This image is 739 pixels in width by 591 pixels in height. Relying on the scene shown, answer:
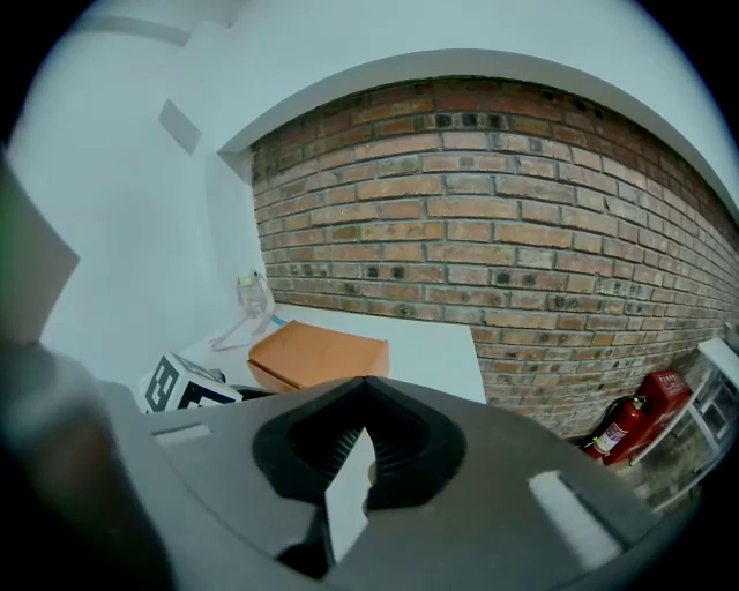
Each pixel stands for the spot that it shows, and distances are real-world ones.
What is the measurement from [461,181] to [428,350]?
0.426m

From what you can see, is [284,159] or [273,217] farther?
[273,217]

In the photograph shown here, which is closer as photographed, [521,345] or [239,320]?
[521,345]

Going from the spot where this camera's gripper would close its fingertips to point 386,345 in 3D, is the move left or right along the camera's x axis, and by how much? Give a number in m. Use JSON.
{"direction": "right", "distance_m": 0.043}

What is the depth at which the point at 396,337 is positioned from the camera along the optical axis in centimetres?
45.7

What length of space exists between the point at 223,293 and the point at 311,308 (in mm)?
347

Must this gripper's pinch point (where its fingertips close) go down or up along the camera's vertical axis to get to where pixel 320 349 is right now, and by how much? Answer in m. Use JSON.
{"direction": "down", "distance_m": 0.056}

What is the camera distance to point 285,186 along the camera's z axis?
535 mm

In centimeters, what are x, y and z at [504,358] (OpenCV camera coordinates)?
(44.6, 21.3, 45.7)

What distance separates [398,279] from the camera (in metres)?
0.506

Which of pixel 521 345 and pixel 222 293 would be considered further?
pixel 222 293

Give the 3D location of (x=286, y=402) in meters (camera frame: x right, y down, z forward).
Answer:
(-0.036, 0.050, 0.067)

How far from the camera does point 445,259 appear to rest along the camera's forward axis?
1.437 feet

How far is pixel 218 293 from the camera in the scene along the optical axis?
0.532 metres

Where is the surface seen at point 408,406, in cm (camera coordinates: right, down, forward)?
(1.9, 5.2, 6.9)

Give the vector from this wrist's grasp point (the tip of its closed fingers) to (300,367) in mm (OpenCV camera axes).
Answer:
(-106, 77, 170)

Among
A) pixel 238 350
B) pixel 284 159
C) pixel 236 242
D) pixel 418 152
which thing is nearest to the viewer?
pixel 418 152

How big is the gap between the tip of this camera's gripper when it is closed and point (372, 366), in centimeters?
17.4

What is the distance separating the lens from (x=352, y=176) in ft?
1.470

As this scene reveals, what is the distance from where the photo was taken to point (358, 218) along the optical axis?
0.486m

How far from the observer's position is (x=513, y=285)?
0.388m

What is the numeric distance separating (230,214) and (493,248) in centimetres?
88.7

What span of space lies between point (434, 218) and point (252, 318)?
70.8 cm

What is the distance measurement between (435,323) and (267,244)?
706mm

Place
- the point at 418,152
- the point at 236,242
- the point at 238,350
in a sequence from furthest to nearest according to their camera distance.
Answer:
the point at 236,242, the point at 238,350, the point at 418,152

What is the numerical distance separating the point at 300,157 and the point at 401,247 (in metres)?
0.458

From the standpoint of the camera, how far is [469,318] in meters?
0.463
